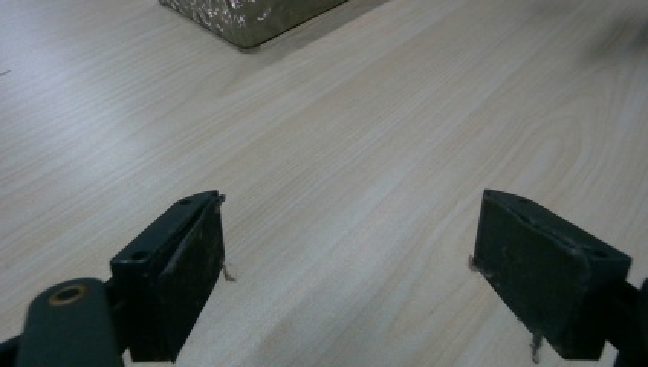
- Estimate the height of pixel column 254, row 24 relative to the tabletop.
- 2.1 cm
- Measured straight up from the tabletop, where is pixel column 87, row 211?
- 0.0 cm
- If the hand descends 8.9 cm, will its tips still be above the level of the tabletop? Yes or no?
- no
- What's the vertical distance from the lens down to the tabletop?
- 13.6 cm
